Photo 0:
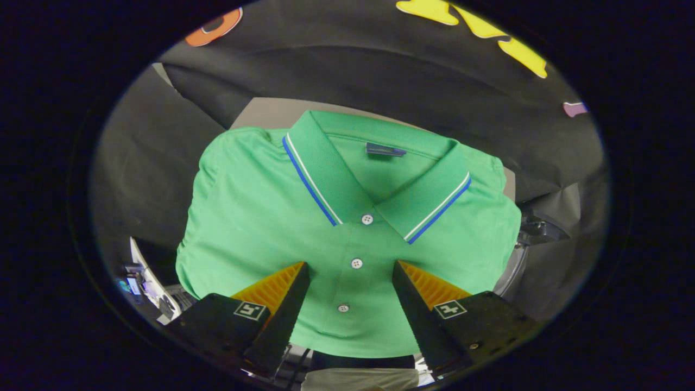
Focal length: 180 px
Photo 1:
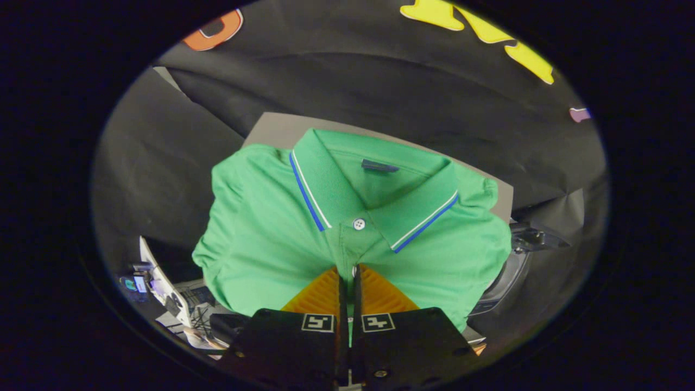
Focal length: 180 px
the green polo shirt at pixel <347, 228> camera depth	0.153 m.
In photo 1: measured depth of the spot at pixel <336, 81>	0.421 m.
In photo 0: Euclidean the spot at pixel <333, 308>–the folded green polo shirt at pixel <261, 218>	0.100 m.
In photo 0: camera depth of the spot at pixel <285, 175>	0.131 m.
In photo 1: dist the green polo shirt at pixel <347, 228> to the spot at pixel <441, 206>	0.091 m.
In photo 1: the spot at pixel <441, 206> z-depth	0.150 m.
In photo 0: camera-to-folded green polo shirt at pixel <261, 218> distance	0.122 m.
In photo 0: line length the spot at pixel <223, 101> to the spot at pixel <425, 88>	0.794 m.
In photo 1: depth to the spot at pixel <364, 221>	0.153 m.
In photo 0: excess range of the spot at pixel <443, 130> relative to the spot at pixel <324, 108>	0.426 m.
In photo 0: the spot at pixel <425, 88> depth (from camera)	0.380 m.
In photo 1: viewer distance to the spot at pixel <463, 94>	0.332 m.
